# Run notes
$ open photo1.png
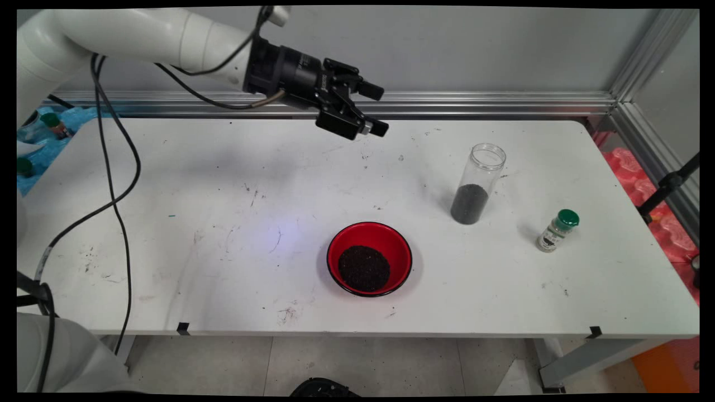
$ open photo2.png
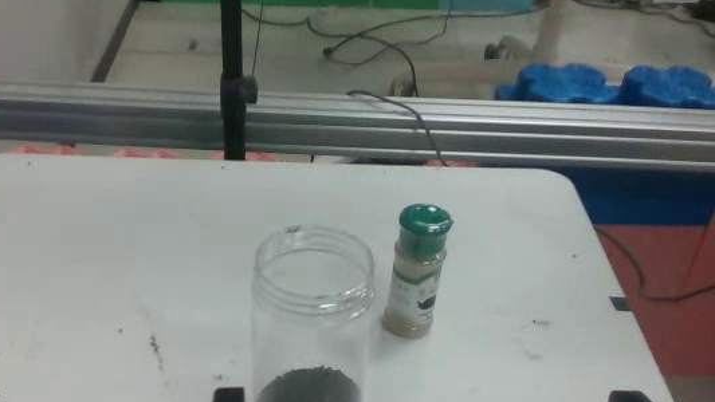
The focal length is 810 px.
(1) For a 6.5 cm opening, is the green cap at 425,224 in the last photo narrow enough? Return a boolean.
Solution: true
